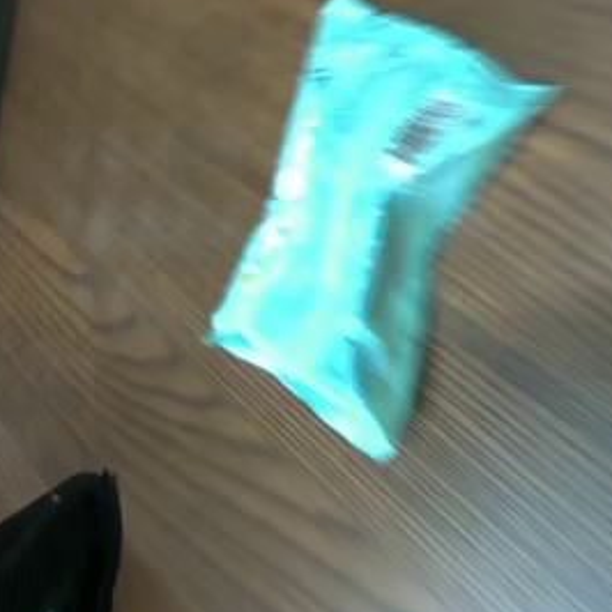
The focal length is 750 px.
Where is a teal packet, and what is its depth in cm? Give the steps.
Location: (412, 111)
Edges: (288, 387), (444, 36)
Span in the image = √((444 - 288)² + (387 - 36)²) = 384 px
Real span ≈ 12.3 cm
Distance = focal length · real span / span in the image = 750 · 12.3 / 384 = 24.0 cm
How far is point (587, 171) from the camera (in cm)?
21.5
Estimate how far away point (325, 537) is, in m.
0.278
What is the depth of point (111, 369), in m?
0.349
